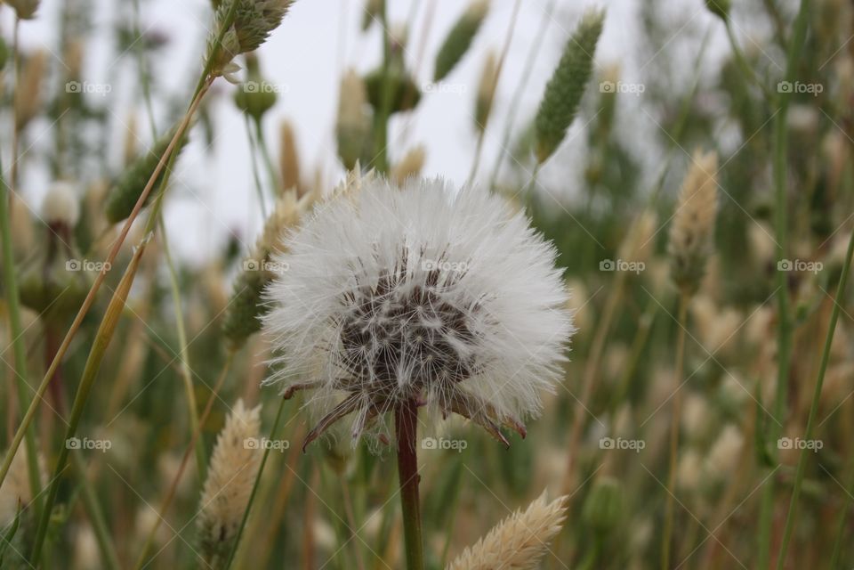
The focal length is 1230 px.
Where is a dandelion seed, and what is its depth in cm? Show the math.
Location: (419, 307)
Endpoints: (267, 297), (571, 321)
Size in the image = sqrt((571 - 267)^2 + (321 - 297)^2) = 305 px
Real size ≈ 4.4 cm
Distance from the camera = focal length * real size / size in the image = 1230 * 4.4 / 305 = 17.7 cm
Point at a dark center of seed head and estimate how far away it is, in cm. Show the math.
Location: (405, 336)
Endpoints: (342, 325), (472, 343)
Size in the image = sqrt((472 - 342)^2 + (343 - 325)^2) = 131 px
Real size ≈ 1.9 cm
Distance from the camera = focal length * real size / size in the image = 1230 * 1.9 / 131 = 17.8 cm
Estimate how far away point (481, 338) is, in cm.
17.5
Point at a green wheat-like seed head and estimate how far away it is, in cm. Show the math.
Location: (567, 85)
Endpoints: (539, 161), (596, 10)
Size in the image = sqrt((596 - 539)^2 + (161 - 10)^2) = 161 px
Real size ≈ 3.0 cm
Distance from the camera = focal length * real size / size in the image = 1230 * 3.0 / 161 = 22.9 cm
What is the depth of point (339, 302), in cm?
17.7
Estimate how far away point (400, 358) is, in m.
0.17
